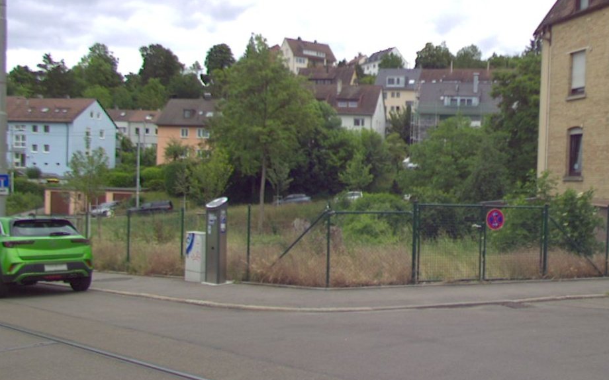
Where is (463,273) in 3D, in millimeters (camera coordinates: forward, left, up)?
(13821, -3431, -1737)

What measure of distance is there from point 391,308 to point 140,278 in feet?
27.3

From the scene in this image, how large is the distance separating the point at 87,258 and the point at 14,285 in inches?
55.7

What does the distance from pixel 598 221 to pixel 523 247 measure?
2.09m

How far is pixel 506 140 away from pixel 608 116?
29992mm

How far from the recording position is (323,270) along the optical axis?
1338cm

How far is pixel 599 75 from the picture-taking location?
2353 cm

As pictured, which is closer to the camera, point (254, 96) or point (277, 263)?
point (277, 263)

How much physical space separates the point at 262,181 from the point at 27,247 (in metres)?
56.6

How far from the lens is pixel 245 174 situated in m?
65.5

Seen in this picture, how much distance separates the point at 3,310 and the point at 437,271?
801 centimetres

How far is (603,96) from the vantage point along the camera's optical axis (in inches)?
916

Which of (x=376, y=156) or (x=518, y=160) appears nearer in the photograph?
(x=518, y=160)

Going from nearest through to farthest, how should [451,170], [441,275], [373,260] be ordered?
1. [441,275]
2. [373,260]
3. [451,170]

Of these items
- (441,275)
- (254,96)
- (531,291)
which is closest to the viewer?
(531,291)

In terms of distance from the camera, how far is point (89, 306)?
39.8 ft

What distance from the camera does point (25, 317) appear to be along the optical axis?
1090 cm

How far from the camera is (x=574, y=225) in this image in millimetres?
16731

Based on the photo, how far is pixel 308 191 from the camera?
243 feet

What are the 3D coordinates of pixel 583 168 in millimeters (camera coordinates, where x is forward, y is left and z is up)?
(24314, -10759, 793)

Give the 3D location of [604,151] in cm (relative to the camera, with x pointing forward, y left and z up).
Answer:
(2318, -1105, 140)

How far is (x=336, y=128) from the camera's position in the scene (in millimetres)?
76159

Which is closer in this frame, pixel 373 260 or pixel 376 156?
pixel 373 260
